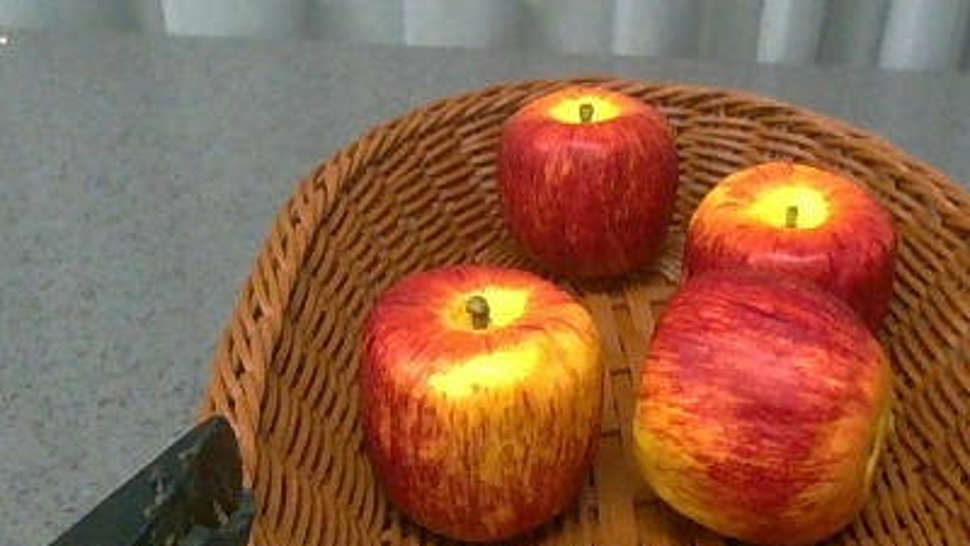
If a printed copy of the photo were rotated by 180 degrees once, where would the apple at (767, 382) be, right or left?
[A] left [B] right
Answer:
A
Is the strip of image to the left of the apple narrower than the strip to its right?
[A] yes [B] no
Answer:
B
